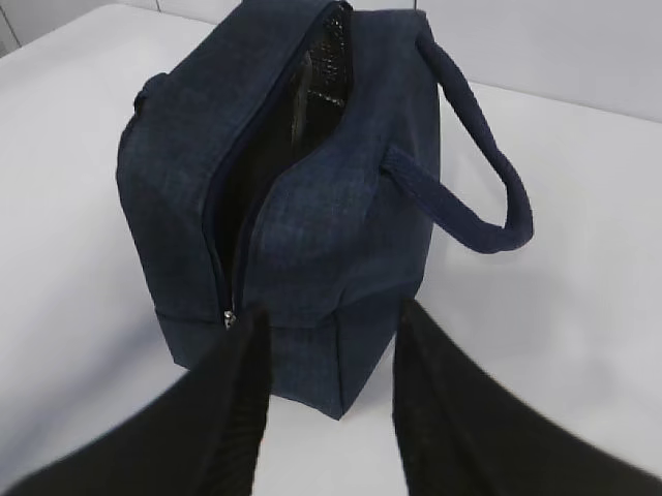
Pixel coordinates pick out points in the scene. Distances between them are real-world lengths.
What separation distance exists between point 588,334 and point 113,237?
0.379m

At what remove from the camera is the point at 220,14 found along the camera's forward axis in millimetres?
734

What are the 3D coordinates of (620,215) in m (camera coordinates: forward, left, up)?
(0.421, -0.236, 0.011)

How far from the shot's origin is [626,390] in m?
0.319

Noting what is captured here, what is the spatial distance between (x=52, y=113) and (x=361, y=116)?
0.476 metres

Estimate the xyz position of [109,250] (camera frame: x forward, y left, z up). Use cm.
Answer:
(42.8, 18.8, -1.8)

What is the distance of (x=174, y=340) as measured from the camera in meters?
0.300

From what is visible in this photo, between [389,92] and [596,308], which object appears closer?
[389,92]

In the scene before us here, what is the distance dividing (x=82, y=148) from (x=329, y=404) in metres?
0.388

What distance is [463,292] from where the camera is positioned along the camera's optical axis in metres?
0.378

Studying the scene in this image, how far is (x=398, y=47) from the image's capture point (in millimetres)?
289

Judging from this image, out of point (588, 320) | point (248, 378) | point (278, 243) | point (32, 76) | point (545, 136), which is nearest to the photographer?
point (248, 378)

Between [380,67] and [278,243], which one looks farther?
[380,67]

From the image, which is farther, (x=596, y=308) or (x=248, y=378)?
(x=596, y=308)

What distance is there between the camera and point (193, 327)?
28.0 cm

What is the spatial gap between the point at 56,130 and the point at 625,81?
0.594 metres

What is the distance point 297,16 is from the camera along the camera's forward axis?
0.298 metres

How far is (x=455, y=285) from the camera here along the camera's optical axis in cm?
38.2

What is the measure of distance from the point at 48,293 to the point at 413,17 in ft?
1.110

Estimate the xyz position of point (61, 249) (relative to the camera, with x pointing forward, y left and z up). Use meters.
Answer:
(0.432, 0.229, -0.017)

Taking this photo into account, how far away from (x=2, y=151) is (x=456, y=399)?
1.943 ft

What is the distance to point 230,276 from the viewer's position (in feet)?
0.800

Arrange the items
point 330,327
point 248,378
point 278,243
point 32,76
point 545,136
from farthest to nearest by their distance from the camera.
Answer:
point 32,76 → point 545,136 → point 330,327 → point 278,243 → point 248,378
